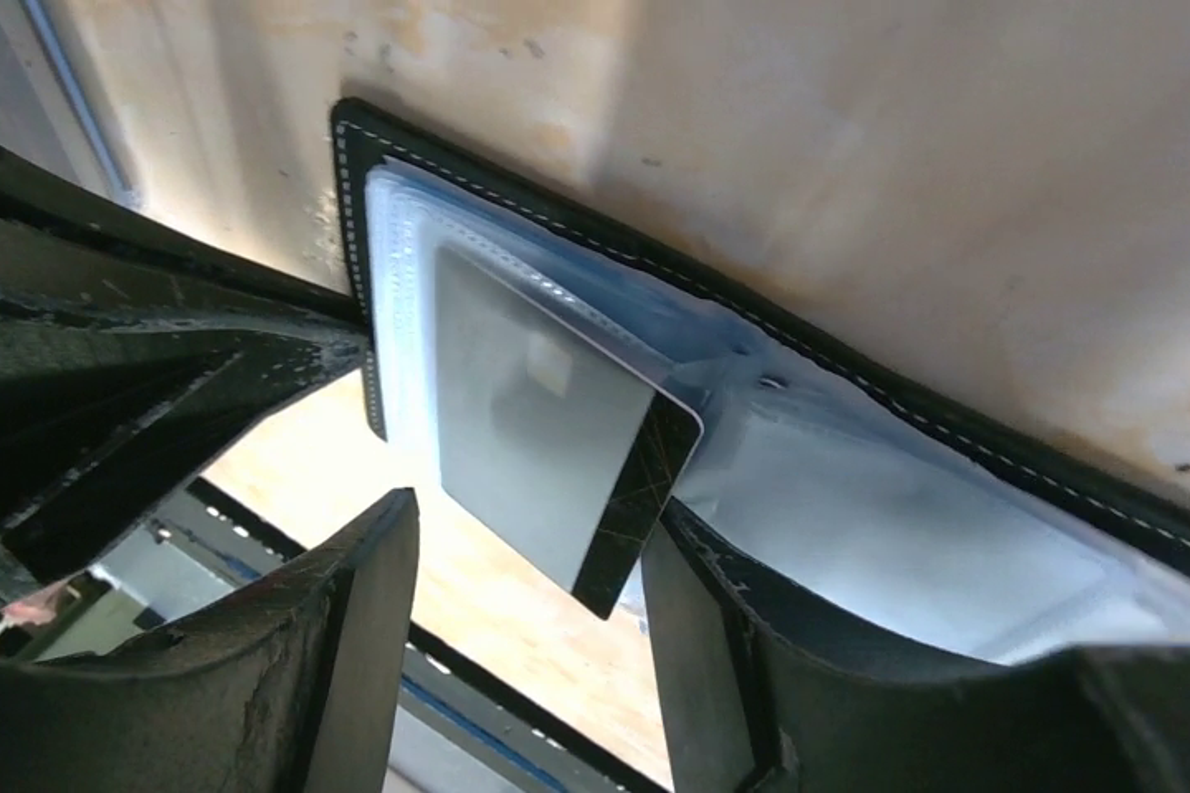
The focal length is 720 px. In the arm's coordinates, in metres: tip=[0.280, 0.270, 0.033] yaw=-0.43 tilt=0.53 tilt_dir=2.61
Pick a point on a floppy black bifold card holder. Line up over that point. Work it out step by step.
Floppy black bifold card holder: pixel (1182, 537)
Where the gripper would land: (533, 492)
Error right in the picture ~ 0.094 m
Error up in the picture ~ 0.043 m (as if seen from straight overhead; perspective puts the point's pixel below the landing spot)
Picture right, in the arm's axes = (cos(yaw), sin(yaw)) = (cos(-0.43), sin(-0.43)) = (0.909, -0.417)
Picture up, in the arm's axes = (-sin(yaw), cos(yaw)) = (0.417, 0.909)
Move = error right * picture right + error up * picture up = 0.094 * (0.909, -0.417) + 0.043 * (0.417, 0.909) = (0.103, 0.000) m
Target = tip + move = (0.280, 0.270) + (0.103, 0.000) = (0.383, 0.270) m
Distance to move = sqrt(0.103**2 + 0.000**2) = 0.103 m
Lined up already (within 0.02 m)? 0.103 >= 0.02, so no
